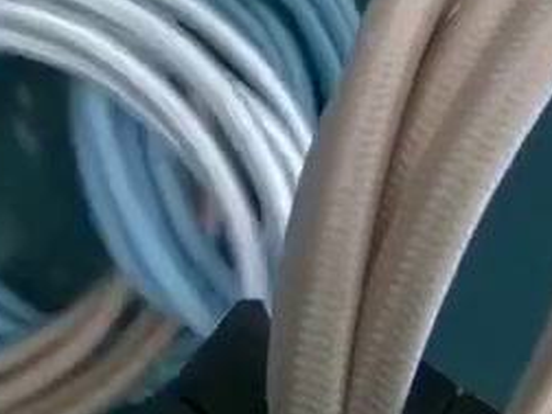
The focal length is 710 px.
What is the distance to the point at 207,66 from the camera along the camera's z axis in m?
0.14

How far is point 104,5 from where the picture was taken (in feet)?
0.43

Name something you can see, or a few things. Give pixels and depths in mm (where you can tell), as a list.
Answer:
- light blue coil (60, 176): 189 mm
- beige cable coil (500, 128)

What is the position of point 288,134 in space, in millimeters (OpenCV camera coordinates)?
(2, -15, 147)

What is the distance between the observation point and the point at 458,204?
0.218ft

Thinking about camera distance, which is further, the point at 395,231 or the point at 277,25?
the point at 277,25

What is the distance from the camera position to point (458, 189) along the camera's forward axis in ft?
0.22

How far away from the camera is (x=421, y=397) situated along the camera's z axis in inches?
2.93

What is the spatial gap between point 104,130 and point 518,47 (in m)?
0.10

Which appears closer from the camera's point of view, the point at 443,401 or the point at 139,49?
the point at 443,401

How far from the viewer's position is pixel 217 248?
15.2 centimetres

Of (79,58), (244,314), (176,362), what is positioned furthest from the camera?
(176,362)

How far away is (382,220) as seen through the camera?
0.07 meters

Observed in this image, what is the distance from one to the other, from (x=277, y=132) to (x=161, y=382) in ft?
0.26

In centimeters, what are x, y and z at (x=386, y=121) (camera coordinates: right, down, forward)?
(1.0, -0.8, 6.8)

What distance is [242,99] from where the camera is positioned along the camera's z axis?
0.14m

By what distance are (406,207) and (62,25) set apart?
8.5 cm
